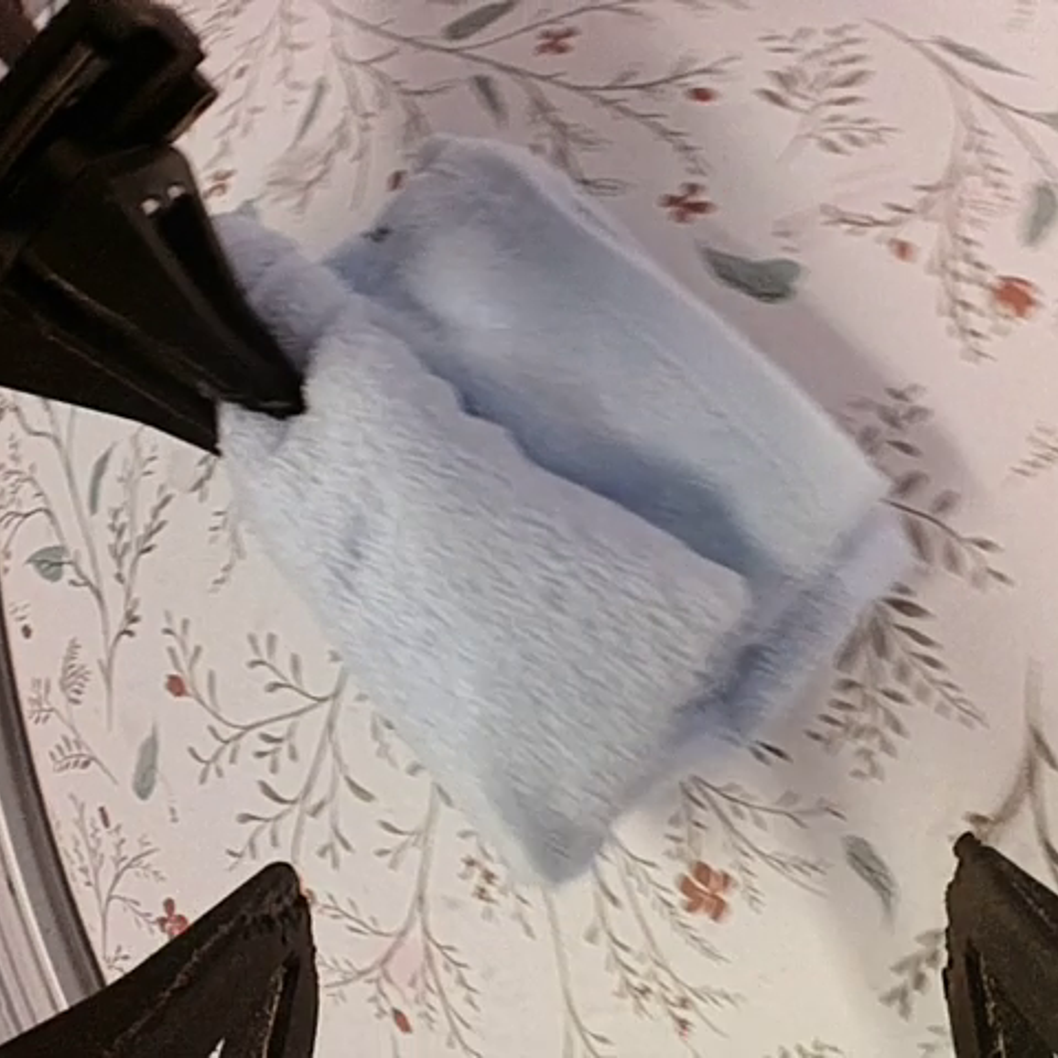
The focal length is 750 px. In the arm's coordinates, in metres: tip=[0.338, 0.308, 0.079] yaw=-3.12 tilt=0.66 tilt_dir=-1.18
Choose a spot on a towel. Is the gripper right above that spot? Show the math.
Towel: pixel (552, 574)
Spot straight below the gripper: (716, 802)
Gap right in the image ~ -0.020 m
Gap up in the image ~ 0.049 m
Image right, in the arm's axes = (cos(yaw), sin(yaw)) = (cos(-3.12), sin(-3.12)) = (-1.000, -0.022)
Image up, in the arm's axes = (-sin(yaw), cos(yaw)) = (0.022, -1.000)
Move = gap right * image right + gap up * image up = -0.020 * (-1.000, -0.022) + 0.049 * (0.022, -1.000) = (0.021, -0.049) m
New position = tip + move = (0.338, 0.308) + (0.021, -0.049) = (0.359, 0.259) m
Length of the move = sqrt(0.021**2 + (-0.049)**2) = 0.053 m
Lined up (within 0.02 m)? 0.053 >= 0.02, so no
